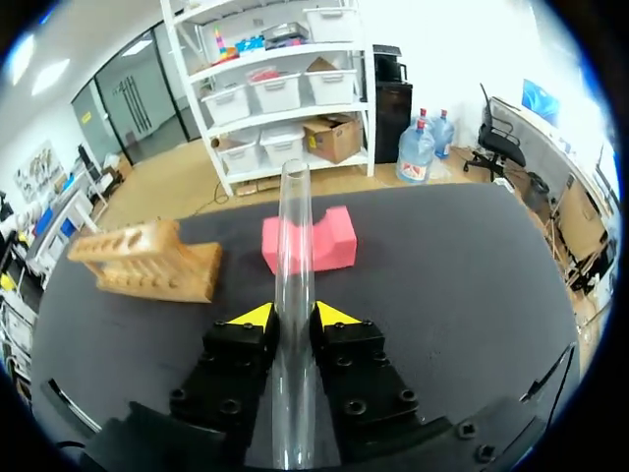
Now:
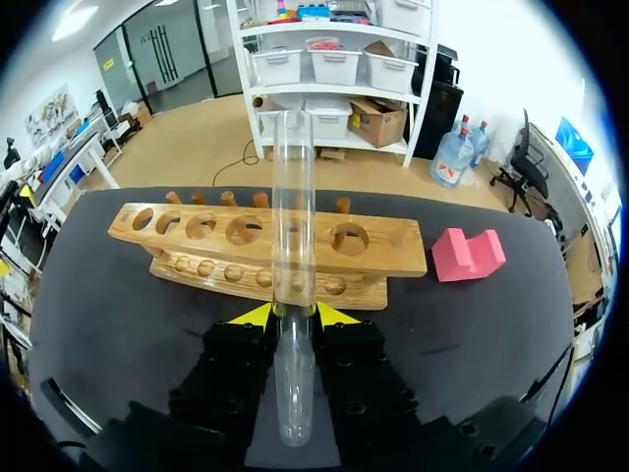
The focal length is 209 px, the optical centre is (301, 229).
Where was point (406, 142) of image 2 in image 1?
[366, 150]
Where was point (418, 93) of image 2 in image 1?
[364, 99]
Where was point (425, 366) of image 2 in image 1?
hidden
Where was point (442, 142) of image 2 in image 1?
[401, 141]
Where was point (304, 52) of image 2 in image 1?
[247, 86]
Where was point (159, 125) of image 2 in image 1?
[140, 175]
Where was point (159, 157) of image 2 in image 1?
[142, 206]
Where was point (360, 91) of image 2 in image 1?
[307, 112]
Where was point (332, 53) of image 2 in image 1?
[272, 81]
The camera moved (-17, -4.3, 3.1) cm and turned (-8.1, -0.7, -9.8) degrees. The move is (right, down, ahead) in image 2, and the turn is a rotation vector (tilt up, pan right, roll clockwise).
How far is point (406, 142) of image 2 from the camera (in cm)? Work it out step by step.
In image 1: (366, 150)
Lens distortion: too large to triangulate
Depth ~ 135.9 cm
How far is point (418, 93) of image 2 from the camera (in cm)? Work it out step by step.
In image 1: (364, 99)
Lens distortion: too large to triangulate
Depth ~ 99.8 cm
